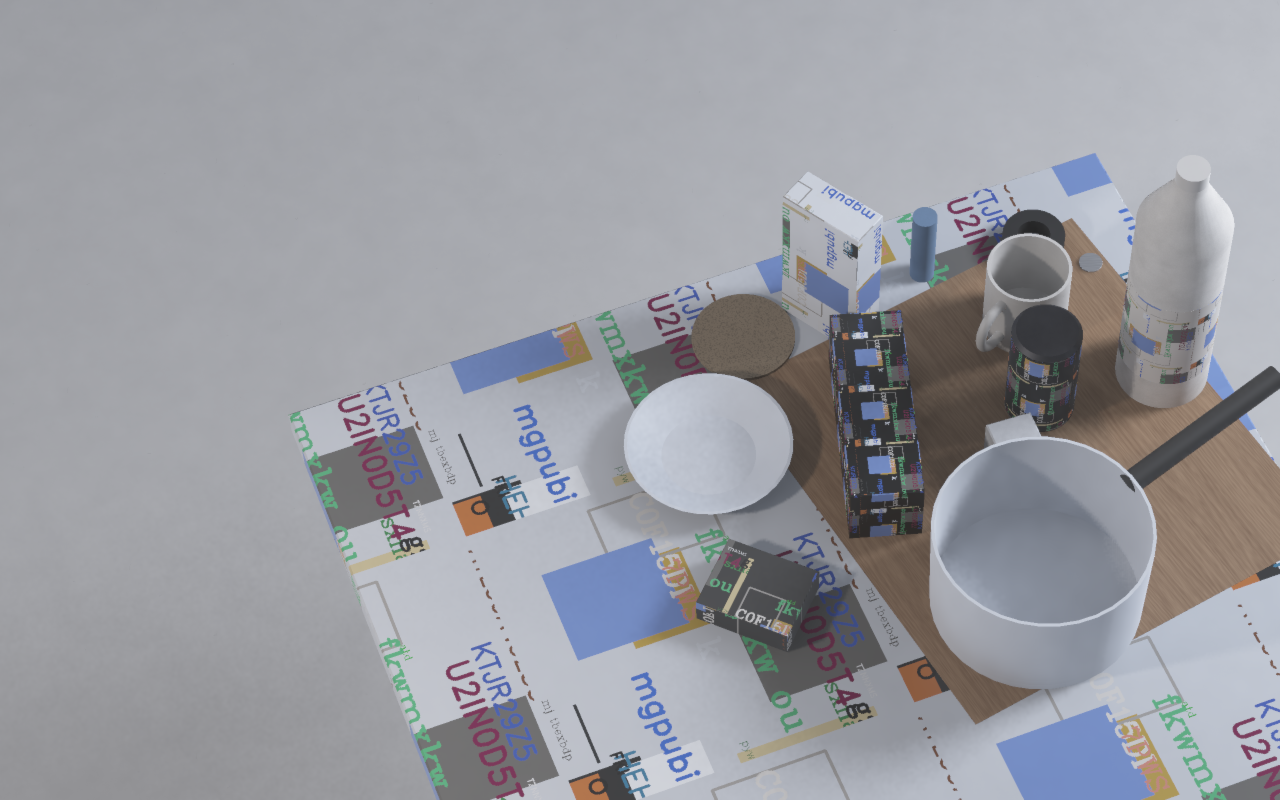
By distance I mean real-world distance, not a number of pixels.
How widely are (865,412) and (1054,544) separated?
212 mm

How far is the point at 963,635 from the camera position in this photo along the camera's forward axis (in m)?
3.165

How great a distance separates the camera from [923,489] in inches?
126.94

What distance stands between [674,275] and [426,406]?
1.012 meters

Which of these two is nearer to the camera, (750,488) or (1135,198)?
(750,488)

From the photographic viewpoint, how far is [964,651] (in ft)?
10.454

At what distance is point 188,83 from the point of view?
454.5 centimetres

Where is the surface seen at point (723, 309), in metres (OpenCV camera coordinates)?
(0.081, -0.088, 3.429)

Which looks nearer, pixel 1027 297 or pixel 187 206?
pixel 1027 297

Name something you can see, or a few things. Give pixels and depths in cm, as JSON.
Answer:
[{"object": "can", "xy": [1043, 365], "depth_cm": 324.9}, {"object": "box", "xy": [828, 253], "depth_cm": 330.2}]

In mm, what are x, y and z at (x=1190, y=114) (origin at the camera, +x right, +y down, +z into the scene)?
(695, -360, 4468)

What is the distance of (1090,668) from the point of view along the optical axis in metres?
3.173

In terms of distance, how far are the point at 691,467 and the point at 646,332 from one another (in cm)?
16.5

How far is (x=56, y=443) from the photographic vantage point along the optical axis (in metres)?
4.235

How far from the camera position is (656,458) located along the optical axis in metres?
3.331

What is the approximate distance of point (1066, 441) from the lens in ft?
10.492

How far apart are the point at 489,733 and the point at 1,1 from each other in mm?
1812

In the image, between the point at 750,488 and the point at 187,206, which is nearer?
the point at 750,488
